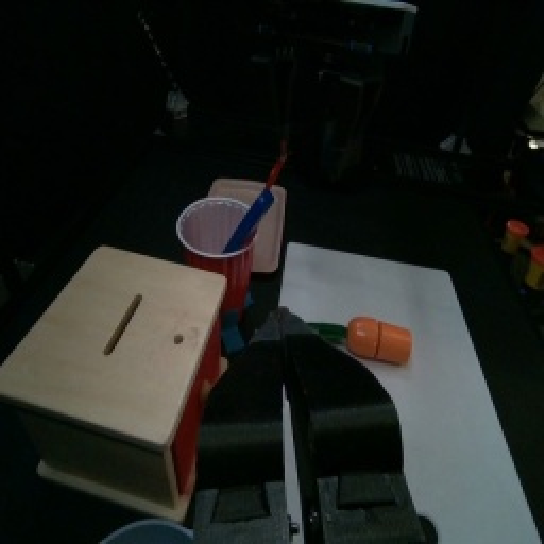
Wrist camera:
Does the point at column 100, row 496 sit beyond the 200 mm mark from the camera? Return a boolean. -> True
